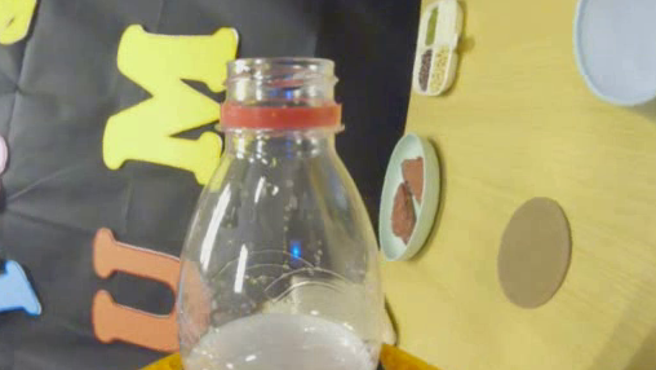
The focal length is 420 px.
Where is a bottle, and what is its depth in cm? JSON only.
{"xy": [282, 286], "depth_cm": 9.6}
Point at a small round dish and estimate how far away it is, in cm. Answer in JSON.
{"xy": [391, 208], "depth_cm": 64.6}
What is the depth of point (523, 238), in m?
0.328
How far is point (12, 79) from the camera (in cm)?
94.2
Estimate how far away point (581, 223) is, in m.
0.251
